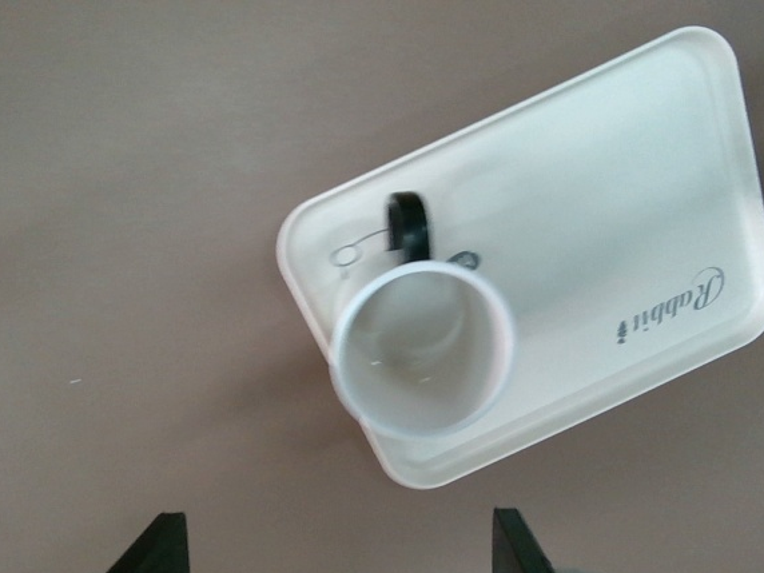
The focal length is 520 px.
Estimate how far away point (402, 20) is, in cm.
29.8
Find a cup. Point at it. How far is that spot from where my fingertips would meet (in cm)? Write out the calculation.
Where the fingertips would meet: at (343, 521), depth ≈ 16.4 cm
Cup: at (422, 337), depth ≈ 35.2 cm
Forward = object depth − fingertip depth = 35.2 − 16.4 = 18.8 cm
Right of the fingertips ≈ 4.2 cm
Down from the fingertips ≈ -5.5 cm
Distance = √(forward² + right² + down²) = √(18.8² + 4.2² + (-5.5)²) = 20.0 cm
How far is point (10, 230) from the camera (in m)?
0.305
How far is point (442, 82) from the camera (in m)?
0.310
